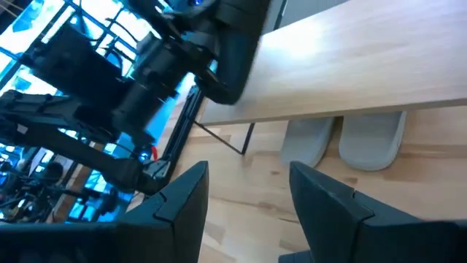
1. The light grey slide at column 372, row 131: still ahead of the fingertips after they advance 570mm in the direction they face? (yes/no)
no
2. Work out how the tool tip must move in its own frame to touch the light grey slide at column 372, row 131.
right by 20.2cm, down by 7.2cm, forward by 24.0cm
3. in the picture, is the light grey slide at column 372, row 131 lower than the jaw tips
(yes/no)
no
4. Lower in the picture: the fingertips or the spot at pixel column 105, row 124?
the fingertips
